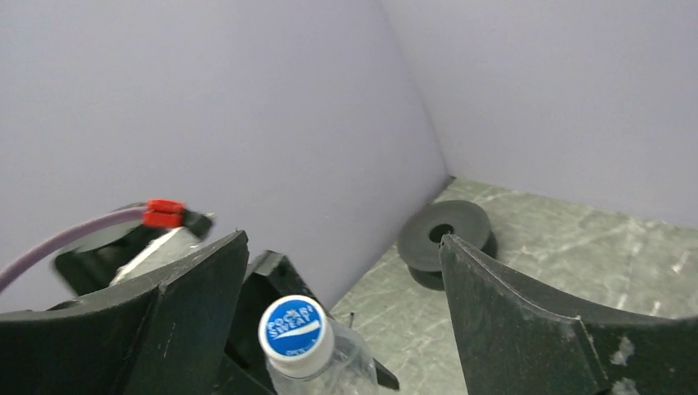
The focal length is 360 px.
**Compute the depth of the blue-topped cap @ (x=295, y=325) in camera coordinates. Give it in mm. Roughly is fine.**
155 millimeters

**Of the spot at pixel (x=673, y=132) and the spot at pixel (x=417, y=76), which has the smaller depth?**
The spot at pixel (x=673, y=132)

**How far is the spot at pixel (x=290, y=312) from me, looking through this camera? Give it in mm. Roughly is fine.**
158 millimeters

**Would the spot at pixel (x=387, y=358) be more than 390 millimeters from the camera in this shot?**
Yes

**Find the distance between the spot at pixel (x=538, y=16) and the camera. Give it in mm. Roughly is fine.**
559 millimeters

**How far is the spot at pixel (x=272, y=28) from where the picture was taken? Give it in mm. Roughly is fine.**
656 millimeters

**Depth of the spot at pixel (x=531, y=29) from the viewer? Give it in mm. Roughly is fine.**
580 millimeters

